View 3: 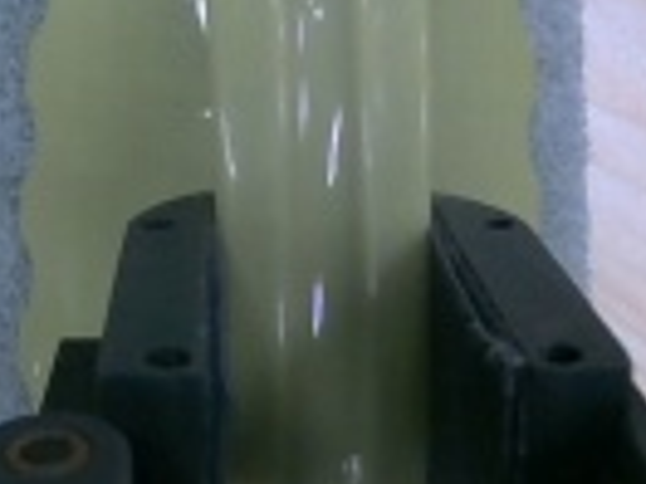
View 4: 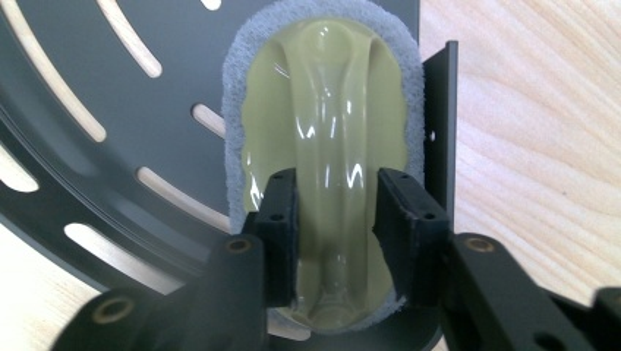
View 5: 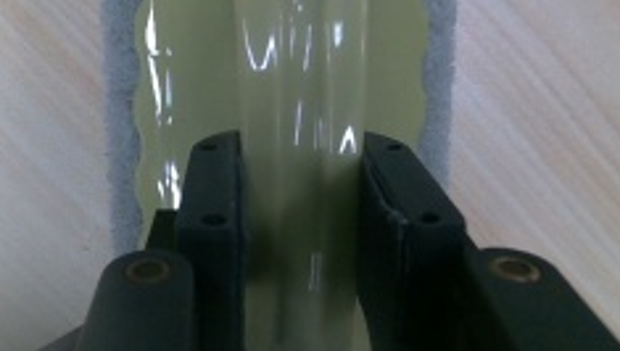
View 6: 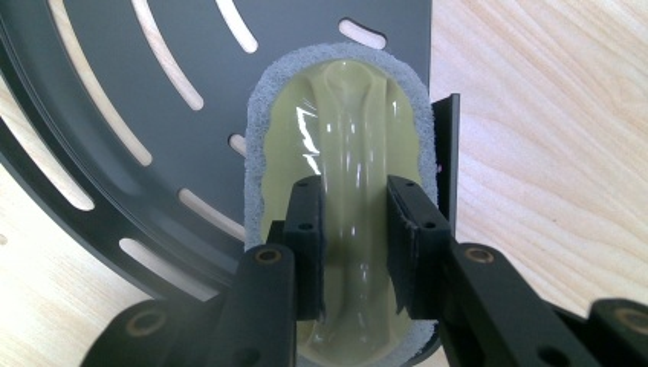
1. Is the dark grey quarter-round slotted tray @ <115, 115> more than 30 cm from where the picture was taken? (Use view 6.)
no
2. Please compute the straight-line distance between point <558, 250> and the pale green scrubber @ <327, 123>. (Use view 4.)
~14.7 cm
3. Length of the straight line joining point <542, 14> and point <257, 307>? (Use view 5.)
~11.8 cm
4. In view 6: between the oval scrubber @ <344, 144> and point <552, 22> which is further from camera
point <552, 22>
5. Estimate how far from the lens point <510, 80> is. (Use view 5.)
~16.2 cm
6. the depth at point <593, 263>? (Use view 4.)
~15.9 cm
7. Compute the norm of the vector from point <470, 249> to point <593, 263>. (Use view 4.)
~14.4 cm
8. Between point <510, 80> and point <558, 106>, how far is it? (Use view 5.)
~1.6 cm
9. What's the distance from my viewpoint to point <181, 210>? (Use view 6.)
~17.8 cm
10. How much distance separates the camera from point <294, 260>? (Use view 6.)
~7.0 cm
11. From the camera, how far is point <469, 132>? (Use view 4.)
~15.0 cm
